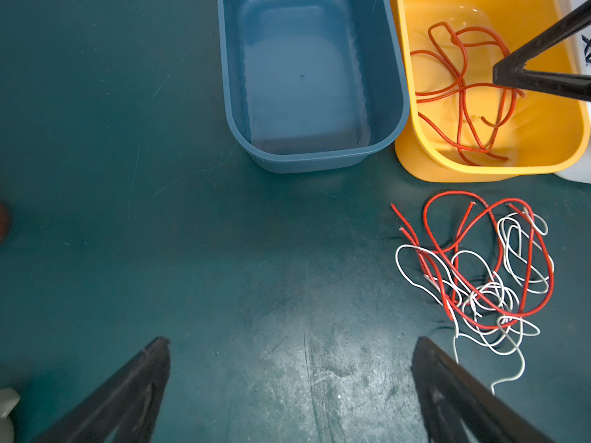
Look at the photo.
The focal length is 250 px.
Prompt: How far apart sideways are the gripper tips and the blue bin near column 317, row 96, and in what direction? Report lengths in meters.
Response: That's 0.031 meters to the right.

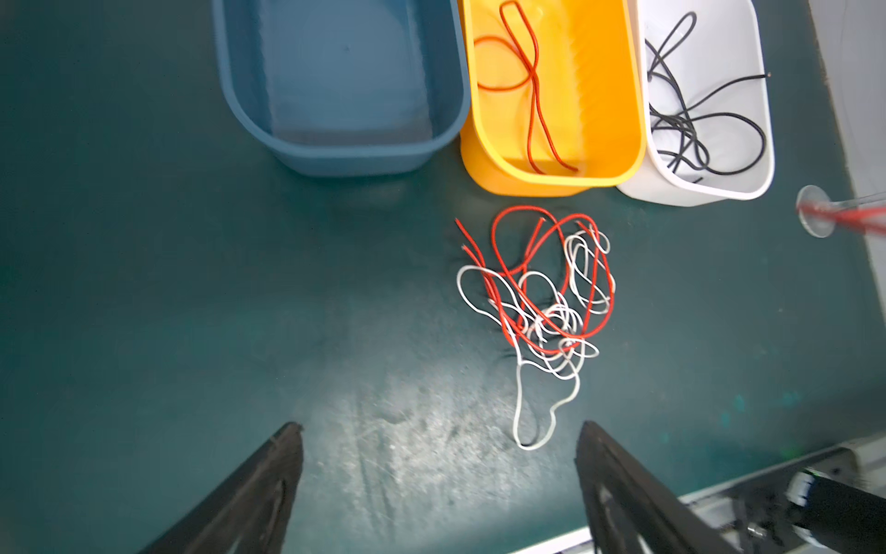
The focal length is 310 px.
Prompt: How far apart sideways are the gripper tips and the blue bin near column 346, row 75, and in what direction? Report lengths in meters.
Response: That's 0.081 meters to the left.

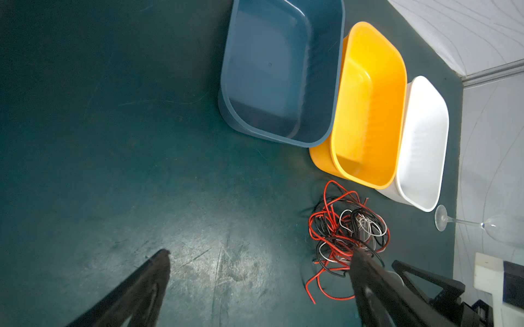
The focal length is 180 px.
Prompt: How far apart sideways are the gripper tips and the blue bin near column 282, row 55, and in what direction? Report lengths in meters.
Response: That's 0.038 meters to the right.

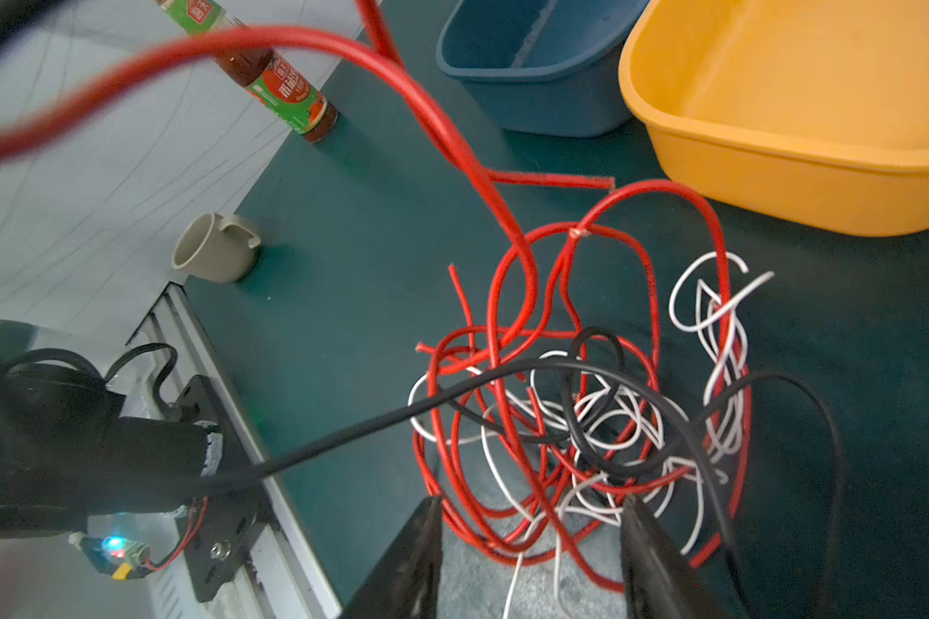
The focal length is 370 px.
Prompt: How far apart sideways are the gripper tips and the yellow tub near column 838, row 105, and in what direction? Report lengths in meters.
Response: That's 0.166 meters to the right.

